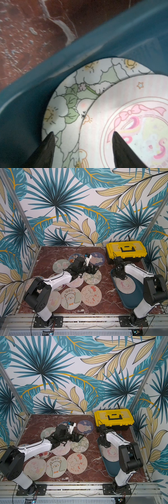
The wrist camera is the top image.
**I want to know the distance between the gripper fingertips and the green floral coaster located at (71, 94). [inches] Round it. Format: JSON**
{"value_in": 2}

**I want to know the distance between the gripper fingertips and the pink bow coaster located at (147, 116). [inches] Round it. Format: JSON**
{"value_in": 4}

